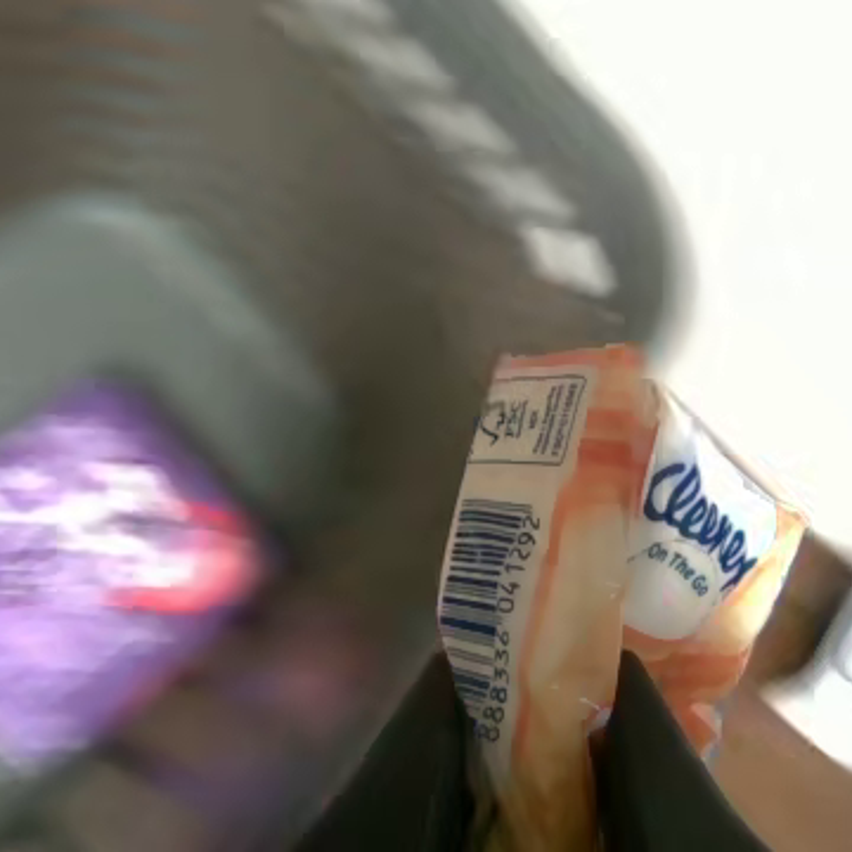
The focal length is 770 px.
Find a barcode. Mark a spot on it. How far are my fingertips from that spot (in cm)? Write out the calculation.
Where the fingertips would meet: at (509, 699), depth: about 9.5 cm
Barcode: at (493, 521), depth: about 8.0 cm
Ahead = object depth - fingertip depth = 8.0 - 9.5 = -1.5 cm
Right of the fingertips: about -0.1 cm
Down from the fingertips: about -2.4 cm
Total distance = sqrt(ahead^2 + right^2 + down^2) = sqrt((-1.5)^2 + (-0.1)^2 + (-2.4)^2) = 2.8 cm
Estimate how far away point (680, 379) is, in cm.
64.1
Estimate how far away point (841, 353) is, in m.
0.555
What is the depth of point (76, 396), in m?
0.402
